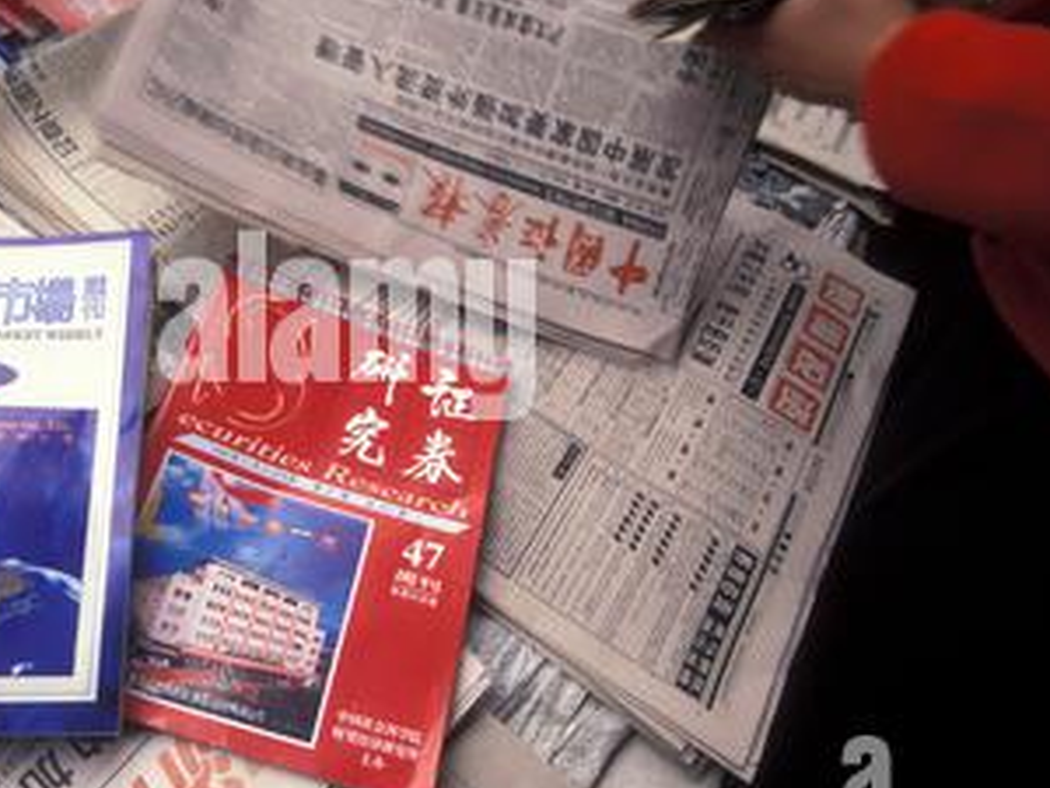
the depth at the surface at [15, 274], in inches? Digits only.
28.0
Along the viewing direction, how far away is the surface at [827, 457], in inches? Digits only.
28.1
Estimate how far from the lens the red printed cover seen at [309, 544] is. (in inches) Digits only.
25.5
What's the distance from my viewpoint to the surface at [12, 646], in inches? Digits only.
23.7
What distance is there between the red printed cover seen at [309, 544] and the surface at [15, 274], in inches? Digits only.
9.0
The surface at [999, 173] closer than 10in to the lens? Yes or no?
No.
